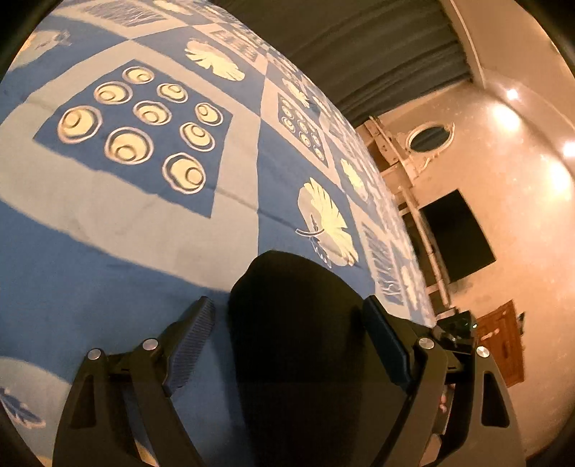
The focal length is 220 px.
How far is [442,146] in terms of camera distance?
7.188 ft

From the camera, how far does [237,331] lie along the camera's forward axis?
0.369ft

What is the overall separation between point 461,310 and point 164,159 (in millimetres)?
2248

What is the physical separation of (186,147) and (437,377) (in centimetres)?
20.0

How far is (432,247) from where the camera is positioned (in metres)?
1.734

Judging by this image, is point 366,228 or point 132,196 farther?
point 366,228

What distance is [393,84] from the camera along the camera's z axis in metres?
2.288

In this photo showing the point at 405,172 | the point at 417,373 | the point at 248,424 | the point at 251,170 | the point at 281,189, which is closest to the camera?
the point at 417,373

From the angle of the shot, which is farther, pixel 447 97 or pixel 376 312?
pixel 447 97

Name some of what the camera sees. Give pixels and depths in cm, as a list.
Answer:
- bedspread [151,223]: 10.5 cm
- black pants [298,323]: 10.8 cm

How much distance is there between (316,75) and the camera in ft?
7.354

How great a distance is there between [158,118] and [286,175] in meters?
0.159

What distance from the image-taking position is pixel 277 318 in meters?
0.108

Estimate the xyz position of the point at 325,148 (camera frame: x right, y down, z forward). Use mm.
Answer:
(87, -211, 470)

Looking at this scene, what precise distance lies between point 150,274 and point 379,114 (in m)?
3.609

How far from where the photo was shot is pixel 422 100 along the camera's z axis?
2.516m

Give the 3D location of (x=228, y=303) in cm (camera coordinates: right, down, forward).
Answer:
(-3.4, 3.6, 12.3)

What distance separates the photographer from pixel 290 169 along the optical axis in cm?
27.1
